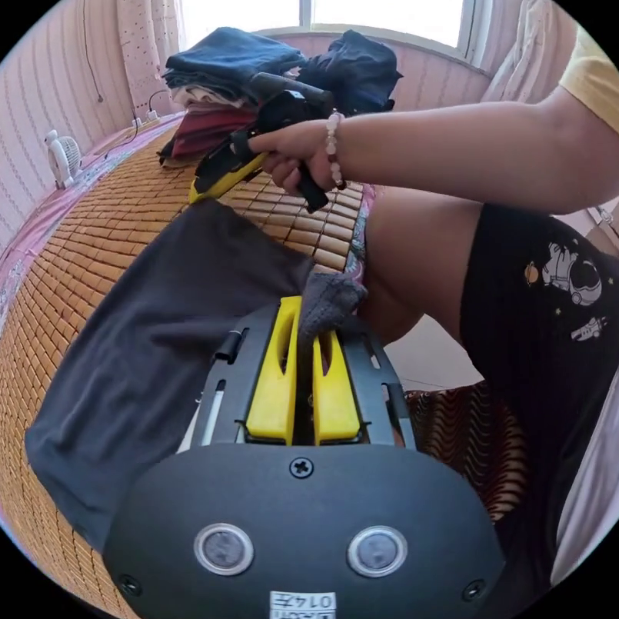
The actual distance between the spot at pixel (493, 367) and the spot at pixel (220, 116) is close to 30 in.
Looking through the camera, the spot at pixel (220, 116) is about 15 in away.
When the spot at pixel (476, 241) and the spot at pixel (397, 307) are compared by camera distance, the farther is the spot at pixel (397, 307).
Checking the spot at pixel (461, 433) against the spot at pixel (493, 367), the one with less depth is the spot at pixel (493, 367).
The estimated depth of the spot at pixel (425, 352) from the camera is 36 in.
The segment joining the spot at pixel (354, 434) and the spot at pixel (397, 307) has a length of 14 in.
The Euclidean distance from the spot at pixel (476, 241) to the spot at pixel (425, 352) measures 33 in.
